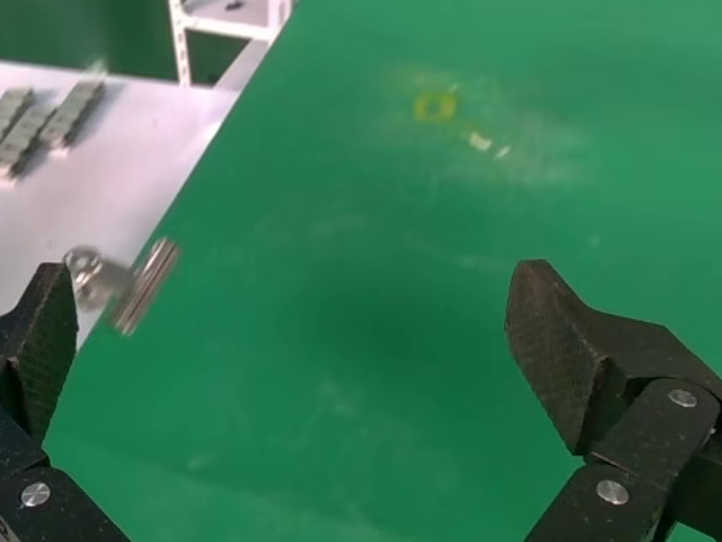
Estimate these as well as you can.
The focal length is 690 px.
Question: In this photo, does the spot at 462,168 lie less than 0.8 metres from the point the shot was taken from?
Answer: yes

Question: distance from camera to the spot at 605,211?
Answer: 0.491 metres

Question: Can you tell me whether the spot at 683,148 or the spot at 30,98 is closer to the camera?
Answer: the spot at 683,148

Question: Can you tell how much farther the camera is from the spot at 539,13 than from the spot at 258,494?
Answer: 0.360 metres

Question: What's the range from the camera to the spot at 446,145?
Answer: 0.530 metres

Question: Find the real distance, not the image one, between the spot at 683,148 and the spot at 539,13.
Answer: 0.221 metres

